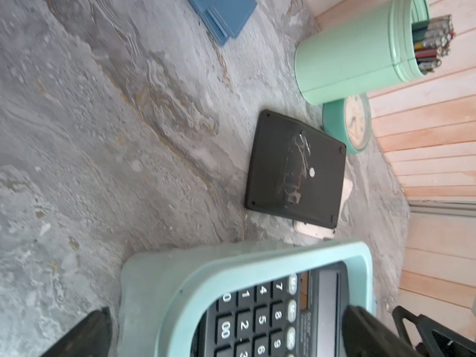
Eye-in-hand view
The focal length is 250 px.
**Question:** How far apart are the fingertips and the black calculator? Answer in mm.
**Answer:** 122 mm.

